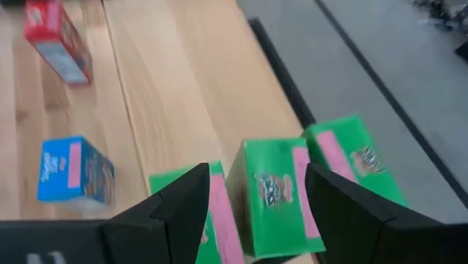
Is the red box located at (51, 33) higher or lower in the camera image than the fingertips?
higher
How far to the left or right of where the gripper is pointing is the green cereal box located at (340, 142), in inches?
right: 2 in
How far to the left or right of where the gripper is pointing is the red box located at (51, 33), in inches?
left: 11 in
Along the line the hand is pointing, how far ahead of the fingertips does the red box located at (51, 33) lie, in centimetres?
approx. 27 cm
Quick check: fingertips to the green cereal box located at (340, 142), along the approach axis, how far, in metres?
approx. 0.05 m
